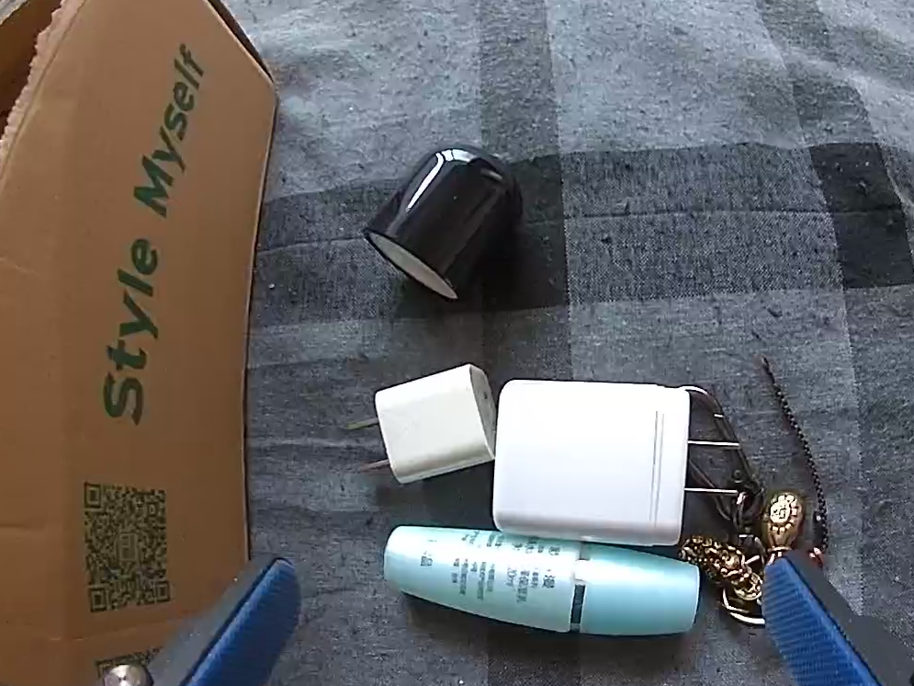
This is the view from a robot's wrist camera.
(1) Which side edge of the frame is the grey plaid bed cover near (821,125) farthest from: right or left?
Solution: left
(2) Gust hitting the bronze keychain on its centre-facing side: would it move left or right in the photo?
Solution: right
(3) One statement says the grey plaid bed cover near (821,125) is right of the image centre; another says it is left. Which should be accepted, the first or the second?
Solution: the first
